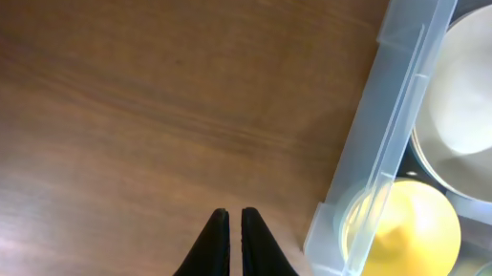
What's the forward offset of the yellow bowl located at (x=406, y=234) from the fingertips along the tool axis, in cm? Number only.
17.7
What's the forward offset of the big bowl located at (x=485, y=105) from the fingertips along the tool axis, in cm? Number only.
25.2
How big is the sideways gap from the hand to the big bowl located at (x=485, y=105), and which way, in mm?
right 284
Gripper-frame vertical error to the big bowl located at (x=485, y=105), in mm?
down 74
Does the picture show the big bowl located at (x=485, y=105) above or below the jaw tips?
above
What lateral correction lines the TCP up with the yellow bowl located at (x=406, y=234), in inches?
right 7.3
